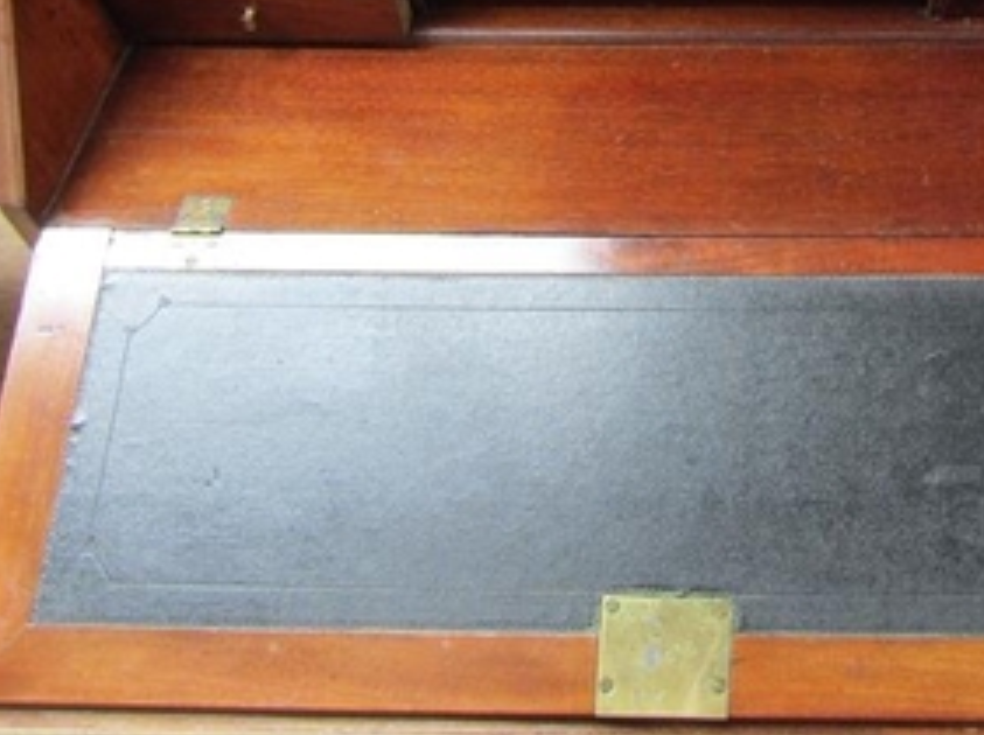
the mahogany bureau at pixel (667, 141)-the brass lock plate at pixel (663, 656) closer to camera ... The brass lock plate
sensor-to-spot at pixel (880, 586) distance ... 1.07 metres
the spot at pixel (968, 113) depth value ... 1.23 metres
